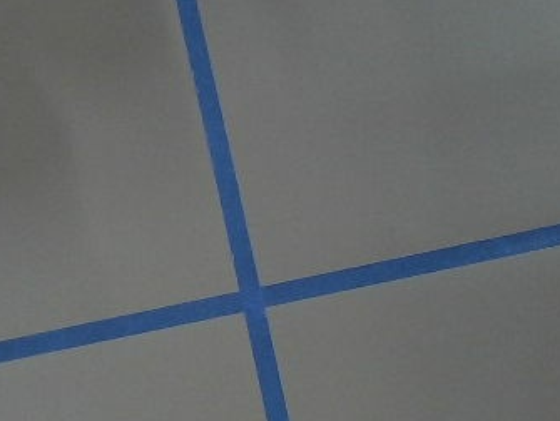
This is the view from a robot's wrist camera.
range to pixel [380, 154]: 372 millimeters
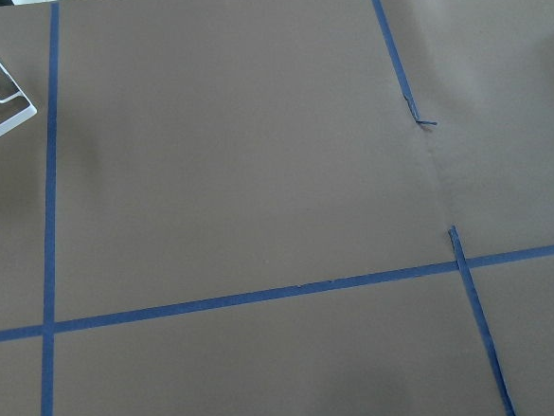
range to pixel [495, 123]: 508 millimeters
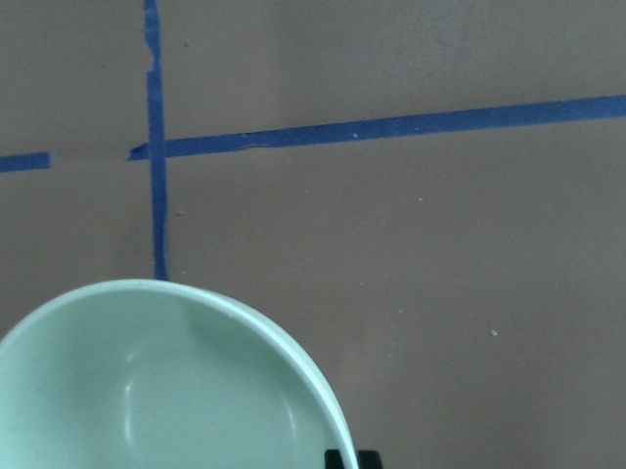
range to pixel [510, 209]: 217 millimeters
